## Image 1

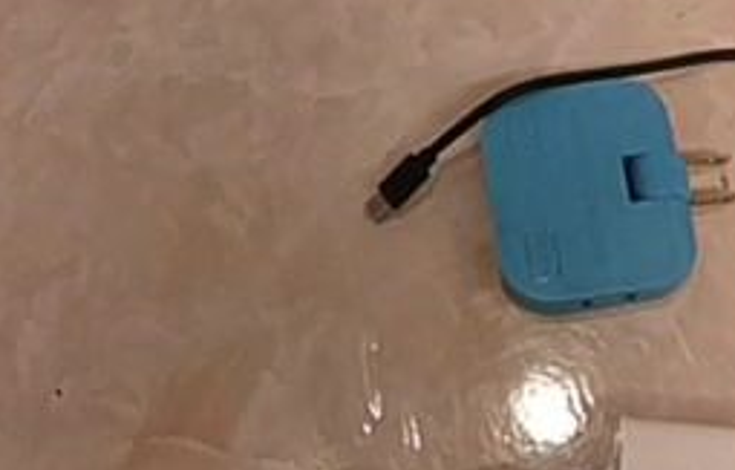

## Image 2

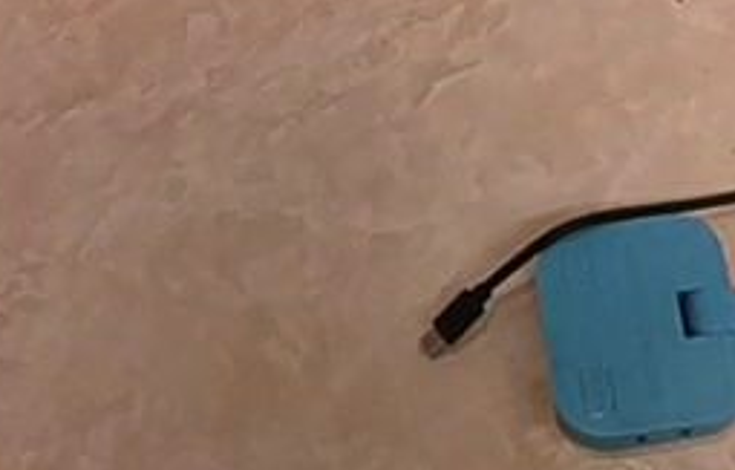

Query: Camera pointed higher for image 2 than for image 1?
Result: yes
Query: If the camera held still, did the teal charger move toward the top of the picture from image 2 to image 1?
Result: yes
